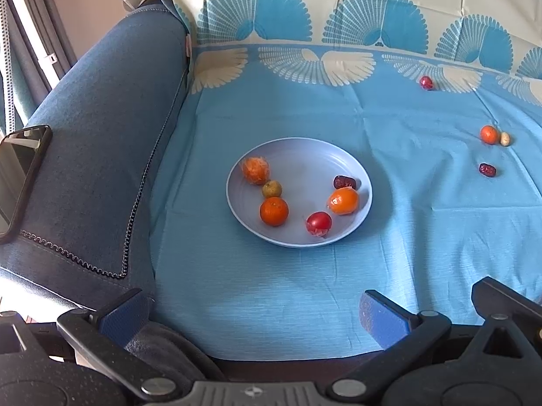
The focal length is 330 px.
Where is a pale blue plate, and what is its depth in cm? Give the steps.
Location: (305, 165)
Edge pixels: (226, 192), (372, 192)
Apparent size = 372 − 226 = 146 px
Physical size ≈ 19.9 cm
Depth = focal length × physical size / apparent size = 330 × 19.9 / 146 = 45.0 cm
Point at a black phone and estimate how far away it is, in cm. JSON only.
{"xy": [0, 203], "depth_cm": 25.7}
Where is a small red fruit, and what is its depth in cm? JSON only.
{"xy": [320, 222], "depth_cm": 39.1}
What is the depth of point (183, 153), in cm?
51.7
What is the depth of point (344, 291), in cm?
36.5
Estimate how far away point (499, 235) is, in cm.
38.0
